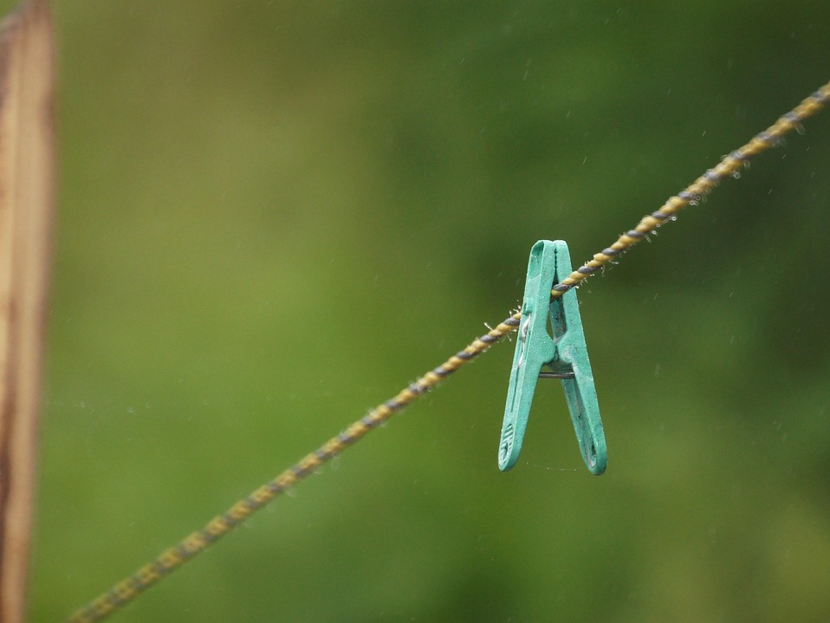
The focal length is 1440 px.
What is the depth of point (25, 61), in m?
0.564
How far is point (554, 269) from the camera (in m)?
0.459
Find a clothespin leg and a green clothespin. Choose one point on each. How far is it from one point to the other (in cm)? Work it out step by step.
Clothespin leg: at (528, 352), depth ≈ 44.6 cm
Green clothespin: at (554, 358), depth ≈ 46.0 cm
Difference in the image plane ≈ 0.8 cm
Depth difference = 46.0 - 44.6 = 1.4 cm
Straight-line distance = √(difference in the image plane² + depth difference²) = √(0.8² + 1.4²) = 1.6 cm
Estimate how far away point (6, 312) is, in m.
0.548
